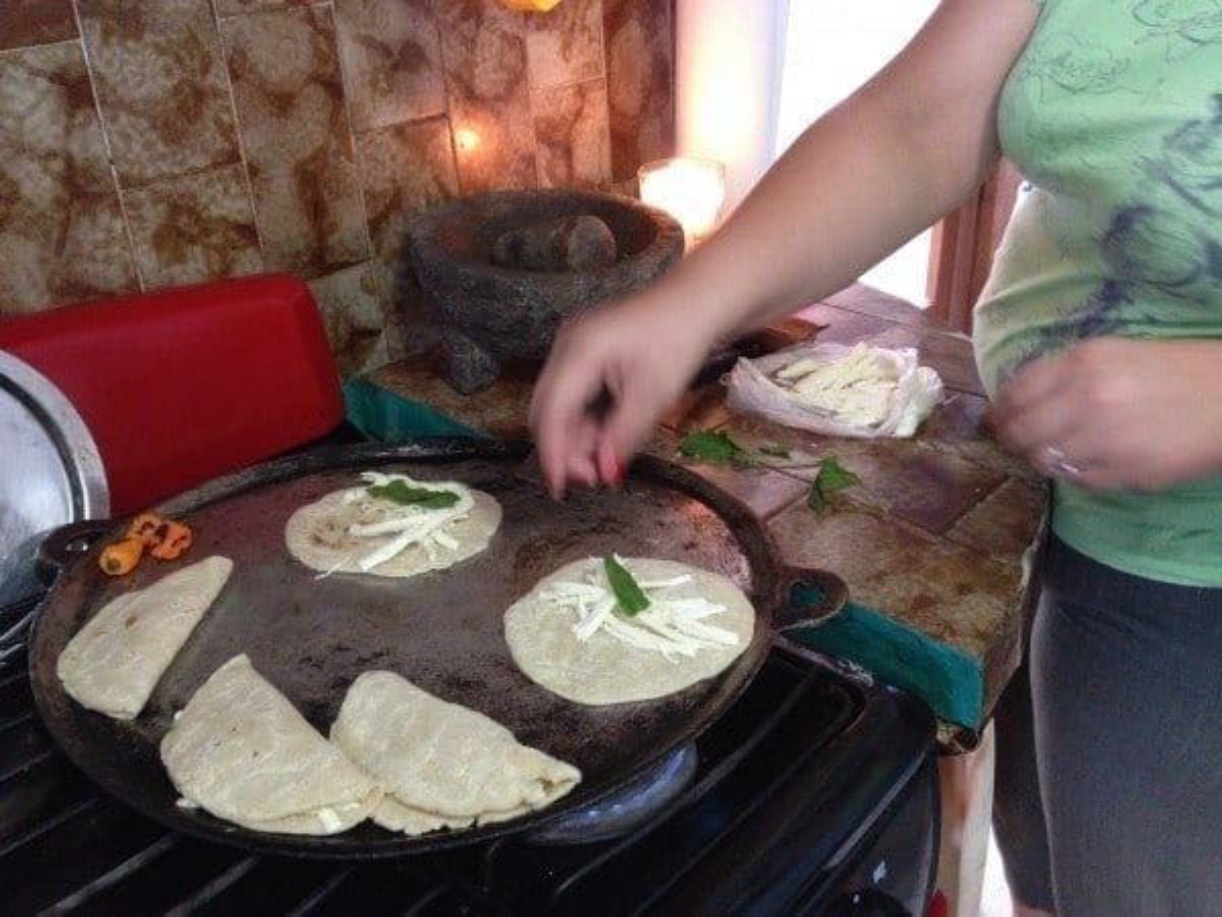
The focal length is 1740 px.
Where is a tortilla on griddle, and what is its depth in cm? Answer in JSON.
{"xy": [440, 759], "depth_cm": 103.6}
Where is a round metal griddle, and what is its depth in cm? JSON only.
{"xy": [416, 622], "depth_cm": 116.6}
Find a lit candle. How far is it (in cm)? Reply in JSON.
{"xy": [685, 192], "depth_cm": 173.0}
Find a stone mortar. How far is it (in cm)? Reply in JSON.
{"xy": [522, 296], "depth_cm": 138.6}
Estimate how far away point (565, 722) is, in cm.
108.2
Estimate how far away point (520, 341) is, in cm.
142.7
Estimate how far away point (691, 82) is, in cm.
177.1
